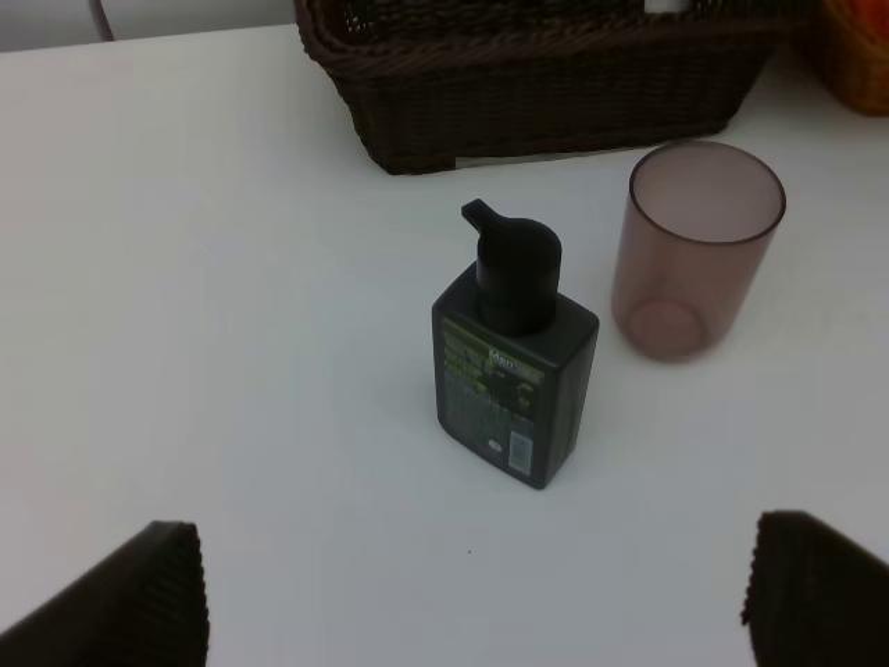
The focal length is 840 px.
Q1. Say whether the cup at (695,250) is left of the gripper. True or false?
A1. False

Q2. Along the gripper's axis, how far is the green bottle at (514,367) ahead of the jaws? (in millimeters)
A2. 196 millimeters more.

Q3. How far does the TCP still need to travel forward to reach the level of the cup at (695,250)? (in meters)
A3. Estimated 0.245 meters.

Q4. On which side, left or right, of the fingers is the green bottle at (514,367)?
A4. right

